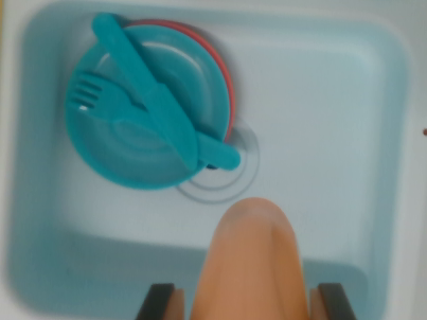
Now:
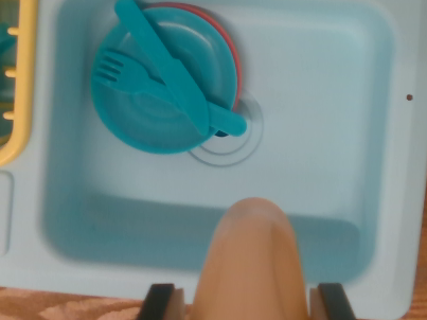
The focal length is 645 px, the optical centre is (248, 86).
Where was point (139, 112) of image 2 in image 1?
[119, 143]
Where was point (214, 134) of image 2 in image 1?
[204, 167]
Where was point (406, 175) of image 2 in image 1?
[422, 221]
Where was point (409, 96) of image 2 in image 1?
[426, 131]
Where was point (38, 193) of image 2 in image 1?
[1, 238]
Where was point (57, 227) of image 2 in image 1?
[24, 275]
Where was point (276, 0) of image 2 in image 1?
[273, 19]
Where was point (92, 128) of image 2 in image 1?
[67, 160]
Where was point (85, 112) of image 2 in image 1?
[58, 143]
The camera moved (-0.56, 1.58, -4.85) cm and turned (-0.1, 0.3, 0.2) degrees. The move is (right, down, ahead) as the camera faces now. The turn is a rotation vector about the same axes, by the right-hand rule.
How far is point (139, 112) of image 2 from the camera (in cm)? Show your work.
In image 1: (119, 143)
Lens distortion: small
With the camera's turn undone = (119, 143) rotated by (0.1, -0.3, -0.2) degrees = (116, 142)
Parallax in y = 142 - 112 = 30 px
Pixels from centre = 142 - 86 = 56 px
Depth = (focal length × move down - pixels from centre × move ahead) / parallax = (645 × 1.58 - 56 × (-4.85)) / 30 = (1019.1 - (-271.6)) / 30 = 1290.7 / 30 = 43.0 cm
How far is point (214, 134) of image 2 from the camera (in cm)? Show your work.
In image 1: (204, 167)
Lens distortion: small
With the camera's turn undone = (204, 167) rotated by (0.1, -0.3, -0.2) degrees = (201, 166)
Parallax in y = 166 - 134 = 32 px
Pixels from centre = 166 - 86 = 80 px
Depth = (focal length × move down - pixels from centre × move ahead) / parallax = (645 × 1.58 - 80 × (-4.85)) / 32 = (1019.1 - (-388)) / 32 = 1407.1 / 32 = 44.0 cm
